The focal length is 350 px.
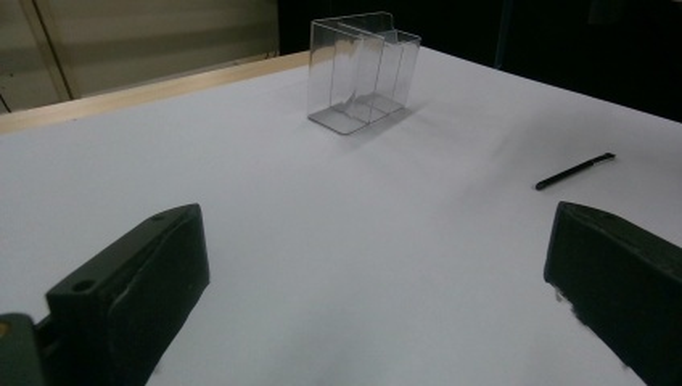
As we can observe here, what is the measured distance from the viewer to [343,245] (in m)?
0.244

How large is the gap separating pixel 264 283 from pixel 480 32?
940mm

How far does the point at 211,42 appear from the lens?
1.604m

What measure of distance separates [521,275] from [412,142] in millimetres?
181

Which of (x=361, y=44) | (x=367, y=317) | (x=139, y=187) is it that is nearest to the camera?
(x=367, y=317)

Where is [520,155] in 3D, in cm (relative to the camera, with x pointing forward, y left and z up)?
(38.1, -19.6, 4.2)

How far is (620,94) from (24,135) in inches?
35.61

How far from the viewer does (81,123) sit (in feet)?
1.075

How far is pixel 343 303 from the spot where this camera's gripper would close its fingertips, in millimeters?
110

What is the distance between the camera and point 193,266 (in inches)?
3.15

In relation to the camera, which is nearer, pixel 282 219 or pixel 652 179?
pixel 282 219

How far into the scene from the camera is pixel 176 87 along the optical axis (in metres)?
0.461

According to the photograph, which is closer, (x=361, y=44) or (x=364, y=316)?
(x=364, y=316)

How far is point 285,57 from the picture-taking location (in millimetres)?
616

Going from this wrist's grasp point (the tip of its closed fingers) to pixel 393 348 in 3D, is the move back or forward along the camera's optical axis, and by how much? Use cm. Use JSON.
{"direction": "forward", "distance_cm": 7.3}

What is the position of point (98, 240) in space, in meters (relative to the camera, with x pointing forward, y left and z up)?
(0.222, 0.156, -0.030)

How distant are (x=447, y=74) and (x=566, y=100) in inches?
7.33

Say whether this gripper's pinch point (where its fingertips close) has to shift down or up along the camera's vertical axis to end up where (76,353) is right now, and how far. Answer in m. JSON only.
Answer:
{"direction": "down", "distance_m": 0.018}

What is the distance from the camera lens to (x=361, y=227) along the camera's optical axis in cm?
25.9

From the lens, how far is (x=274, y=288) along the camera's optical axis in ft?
0.684

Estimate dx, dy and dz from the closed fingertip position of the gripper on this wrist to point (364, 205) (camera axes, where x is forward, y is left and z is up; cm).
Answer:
(16.8, -0.9, -0.2)

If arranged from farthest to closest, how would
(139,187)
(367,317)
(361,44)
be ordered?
(361,44), (139,187), (367,317)

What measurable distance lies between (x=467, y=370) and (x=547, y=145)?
32.4cm

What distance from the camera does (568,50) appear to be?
720 millimetres

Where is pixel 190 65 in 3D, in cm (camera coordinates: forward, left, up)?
(156.4, 68.0, 57.7)

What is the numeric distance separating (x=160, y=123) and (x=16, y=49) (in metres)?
1.160
